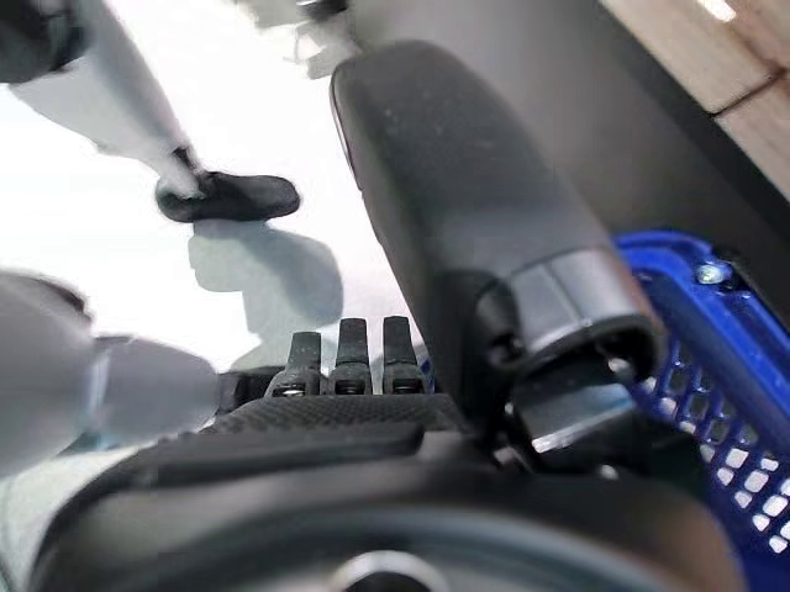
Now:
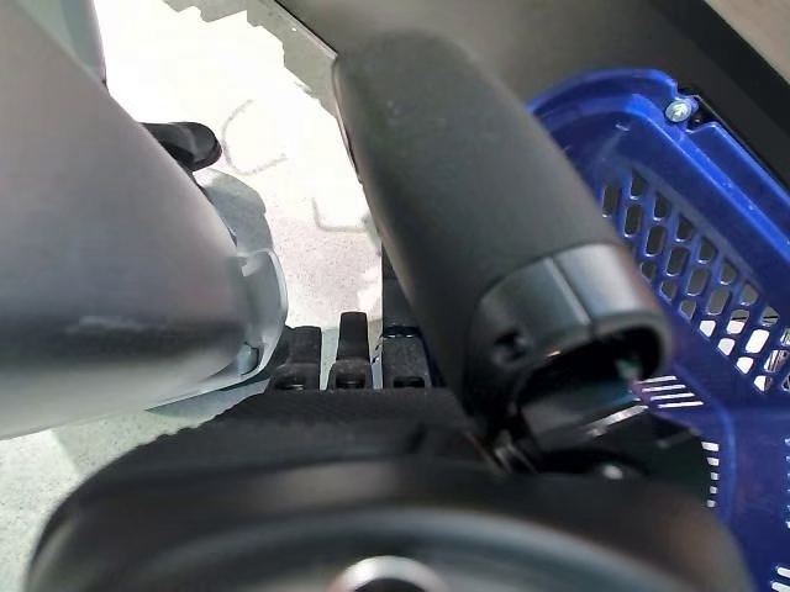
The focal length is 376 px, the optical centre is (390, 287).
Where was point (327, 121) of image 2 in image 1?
hidden
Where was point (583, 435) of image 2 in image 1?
on the gripper
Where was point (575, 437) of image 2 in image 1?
on the gripper
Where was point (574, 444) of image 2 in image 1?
on the gripper
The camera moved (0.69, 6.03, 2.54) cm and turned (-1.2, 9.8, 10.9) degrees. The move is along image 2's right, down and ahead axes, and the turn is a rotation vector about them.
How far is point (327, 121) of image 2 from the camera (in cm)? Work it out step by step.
In image 1: hidden, so can't triangulate
Estimated depth ≈ 54.1 cm
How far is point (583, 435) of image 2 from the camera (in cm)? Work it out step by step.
In image 1: it moves with the camera, so can't triangulate
Estimated depth ≈ 4.9 cm
